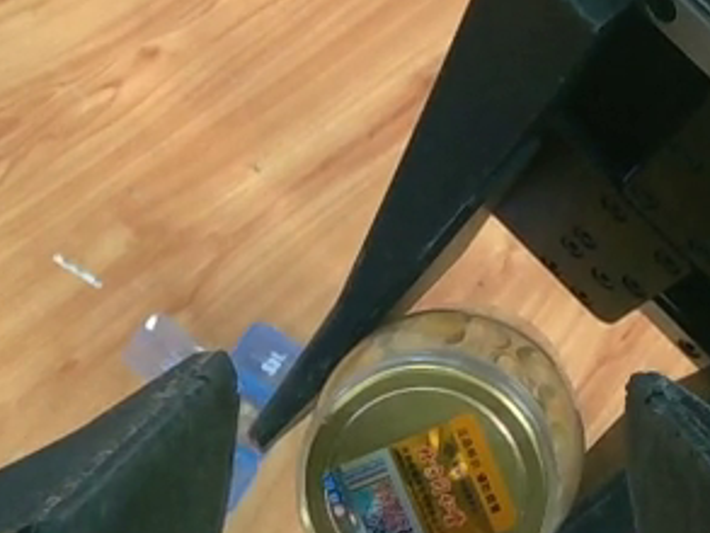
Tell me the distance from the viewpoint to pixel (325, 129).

~20.9 in

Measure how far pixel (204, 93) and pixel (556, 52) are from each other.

~15.9 in

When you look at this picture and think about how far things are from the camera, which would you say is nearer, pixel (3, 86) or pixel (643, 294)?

pixel (643, 294)

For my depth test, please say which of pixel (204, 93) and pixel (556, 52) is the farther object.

pixel (204, 93)

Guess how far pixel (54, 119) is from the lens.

~19.4 in

